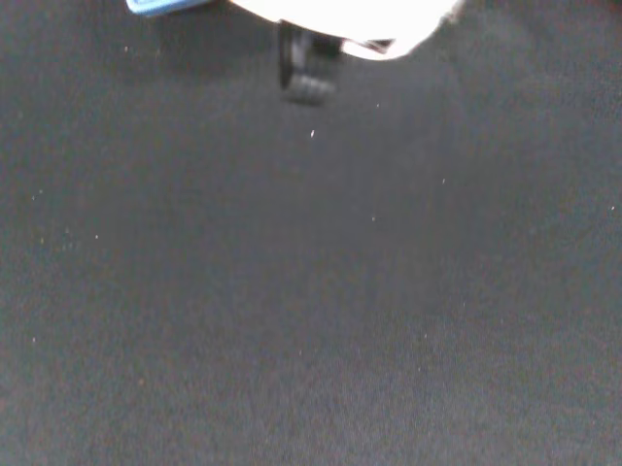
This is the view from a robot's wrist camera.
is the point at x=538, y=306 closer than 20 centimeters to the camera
no
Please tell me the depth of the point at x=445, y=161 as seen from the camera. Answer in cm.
About 28.1 centimeters from the camera.
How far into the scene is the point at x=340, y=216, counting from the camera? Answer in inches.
That's 11.2 inches.
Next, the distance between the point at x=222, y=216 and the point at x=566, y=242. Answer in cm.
~16.1 centimeters
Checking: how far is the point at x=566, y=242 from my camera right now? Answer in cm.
The point at x=566, y=242 sits about 27.1 centimeters away.
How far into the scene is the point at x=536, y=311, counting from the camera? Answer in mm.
Somewhere near 270 millimeters.
